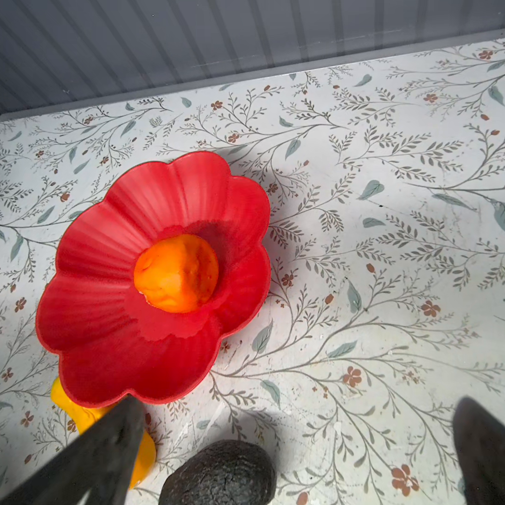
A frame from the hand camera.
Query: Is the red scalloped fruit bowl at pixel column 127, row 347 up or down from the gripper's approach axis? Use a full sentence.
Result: For pointing at the red scalloped fruit bowl at pixel column 127, row 347, the required vertical shift in the gripper frame is down.
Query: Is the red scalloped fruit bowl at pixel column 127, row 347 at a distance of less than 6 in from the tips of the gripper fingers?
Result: No
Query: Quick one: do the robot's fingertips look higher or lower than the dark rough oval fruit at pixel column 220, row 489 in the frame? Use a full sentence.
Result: In the frame, the robot's fingertips appear higher than the dark rough oval fruit at pixel column 220, row 489.
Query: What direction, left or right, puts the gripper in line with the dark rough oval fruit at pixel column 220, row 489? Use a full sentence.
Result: Aligning the TCP with the dark rough oval fruit at pixel column 220, row 489 requires a shift to the left.
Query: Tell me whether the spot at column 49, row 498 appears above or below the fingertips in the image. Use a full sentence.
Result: In the image, the spot at column 49, row 498 is below the fingertips.
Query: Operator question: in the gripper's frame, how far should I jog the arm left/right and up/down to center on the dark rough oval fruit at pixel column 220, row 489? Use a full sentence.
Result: To line the gripper up with the dark rough oval fruit at pixel column 220, row 489 in its own frame, it should move 5.3 cm to the left and 15.8 cm down.
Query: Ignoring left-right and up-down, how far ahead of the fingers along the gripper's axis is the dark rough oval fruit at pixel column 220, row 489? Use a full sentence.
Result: Projected onto the approach axis, the distance from the fingertips to the dark rough oval fruit at pixel column 220, row 489 comes to 6.0 cm.
